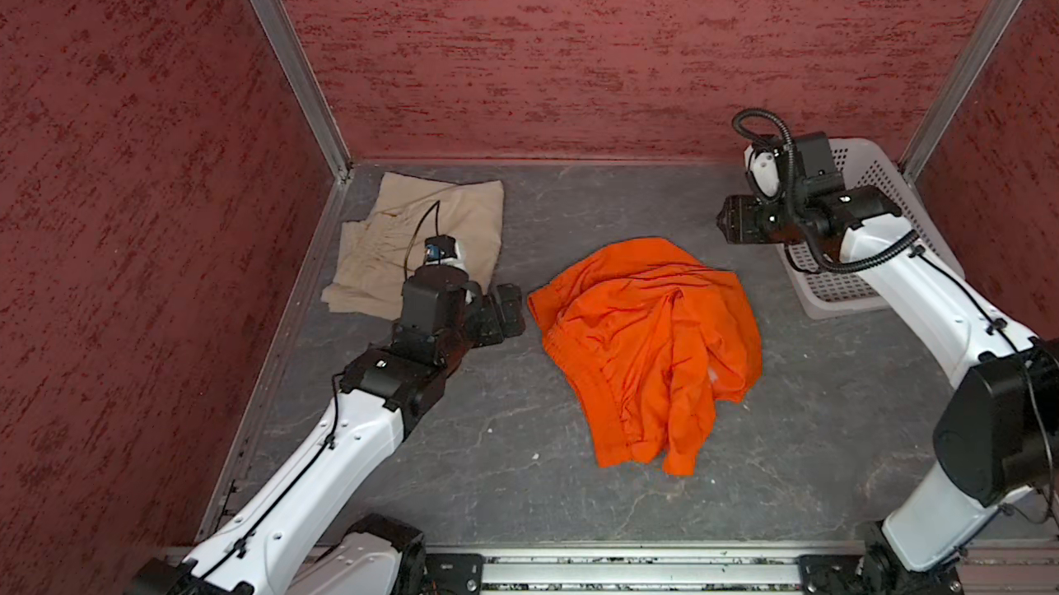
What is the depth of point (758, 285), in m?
1.045
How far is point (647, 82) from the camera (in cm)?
111.3
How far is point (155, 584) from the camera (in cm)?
39.7
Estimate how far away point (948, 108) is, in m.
1.138
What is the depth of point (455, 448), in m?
0.867
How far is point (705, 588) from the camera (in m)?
0.764
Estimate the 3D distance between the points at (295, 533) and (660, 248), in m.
0.749
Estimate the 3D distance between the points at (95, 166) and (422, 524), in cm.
58.6
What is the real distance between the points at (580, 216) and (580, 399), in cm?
38.2
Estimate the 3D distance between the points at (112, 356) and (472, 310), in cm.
40.9
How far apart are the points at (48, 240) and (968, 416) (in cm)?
88.2
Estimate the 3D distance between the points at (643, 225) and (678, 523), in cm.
52.6
